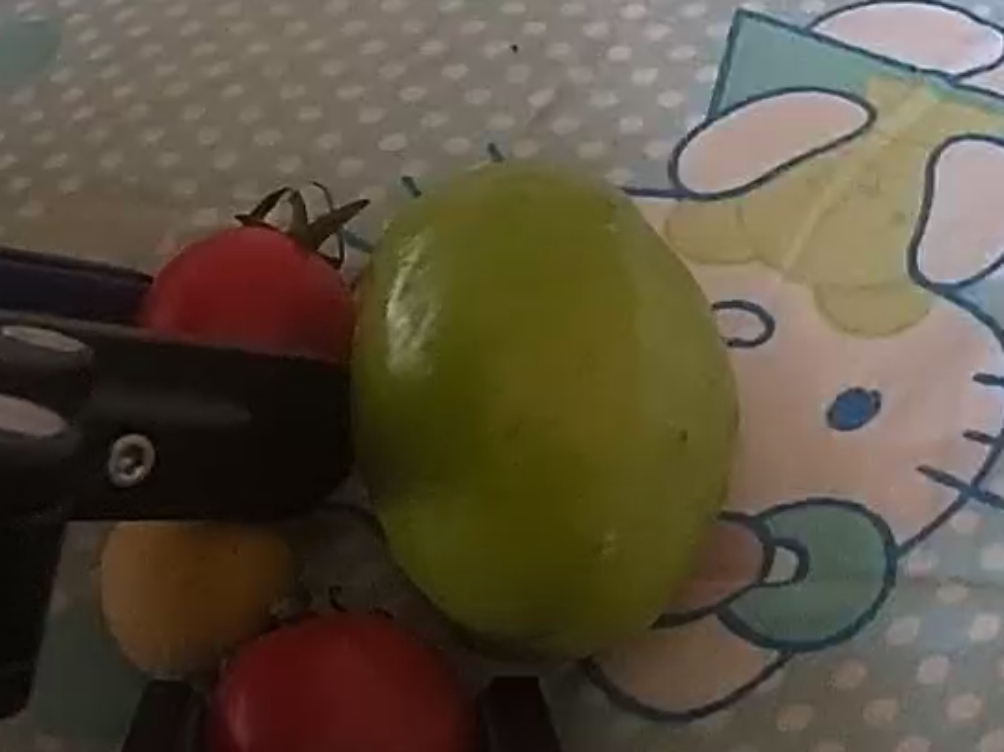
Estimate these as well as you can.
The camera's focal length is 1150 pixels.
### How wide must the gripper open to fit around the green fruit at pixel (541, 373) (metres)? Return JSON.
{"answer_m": 0.040}

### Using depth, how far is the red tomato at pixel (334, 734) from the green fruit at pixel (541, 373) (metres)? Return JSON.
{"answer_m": 0.039}

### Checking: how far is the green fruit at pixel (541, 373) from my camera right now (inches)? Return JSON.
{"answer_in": 4.2}

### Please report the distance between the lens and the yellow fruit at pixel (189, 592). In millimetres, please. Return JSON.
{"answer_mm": 122}

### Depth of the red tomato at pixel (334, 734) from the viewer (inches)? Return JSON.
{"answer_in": 4.2}

